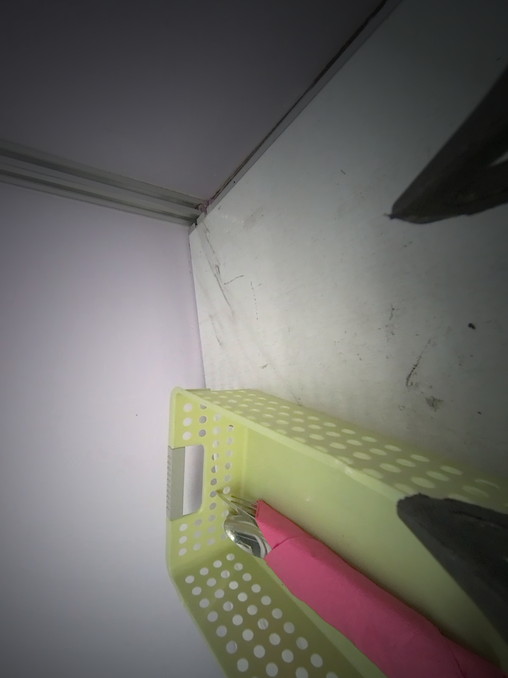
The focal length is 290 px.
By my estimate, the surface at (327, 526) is 22.7cm from the camera.
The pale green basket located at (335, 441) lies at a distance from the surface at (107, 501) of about 29.6cm.
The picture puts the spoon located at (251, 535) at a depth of 26.7cm.
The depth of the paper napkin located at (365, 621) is 17.7cm.
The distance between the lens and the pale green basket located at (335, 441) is 16.4cm.
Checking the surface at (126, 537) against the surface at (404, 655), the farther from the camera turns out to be the surface at (126, 537).
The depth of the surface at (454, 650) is 14.6cm.
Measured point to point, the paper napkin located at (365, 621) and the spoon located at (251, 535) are 11.6cm apart.
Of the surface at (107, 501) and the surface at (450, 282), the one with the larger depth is the surface at (107, 501).
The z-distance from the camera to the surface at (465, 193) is 8.5cm.
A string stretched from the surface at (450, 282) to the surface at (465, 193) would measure 10.4cm.
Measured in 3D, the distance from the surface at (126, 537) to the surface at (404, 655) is 29.1cm.
